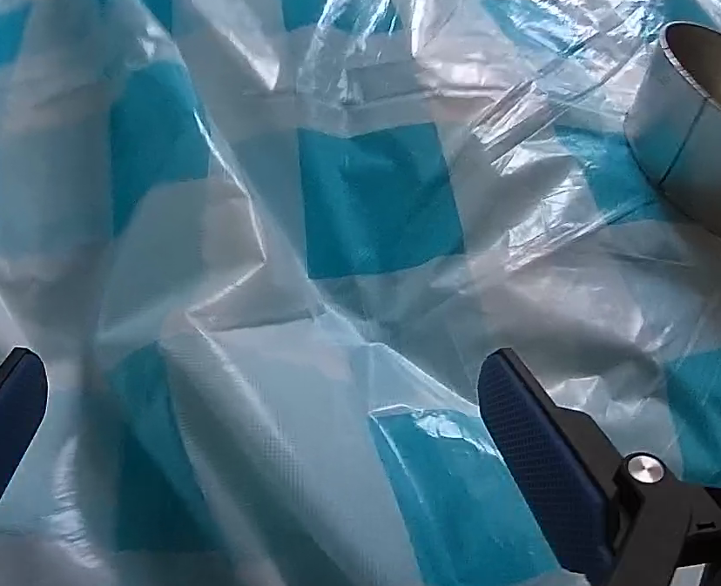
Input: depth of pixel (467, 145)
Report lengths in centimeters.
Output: In camera coordinates, pixel (467, 145) has a depth of 19.1 cm.
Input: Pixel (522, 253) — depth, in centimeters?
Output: Pixel (522, 253) has a depth from the camera of 17.4 cm.
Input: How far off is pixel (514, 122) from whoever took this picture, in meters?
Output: In this image, the depth of pixel (514, 122) is roughly 0.200 m.
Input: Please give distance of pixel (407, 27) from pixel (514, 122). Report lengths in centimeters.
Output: Going straight from pixel (407, 27) to pixel (514, 122) covers 6.6 cm.
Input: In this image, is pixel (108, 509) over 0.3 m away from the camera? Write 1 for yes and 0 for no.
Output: 0
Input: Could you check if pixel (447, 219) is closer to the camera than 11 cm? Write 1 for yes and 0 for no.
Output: 0
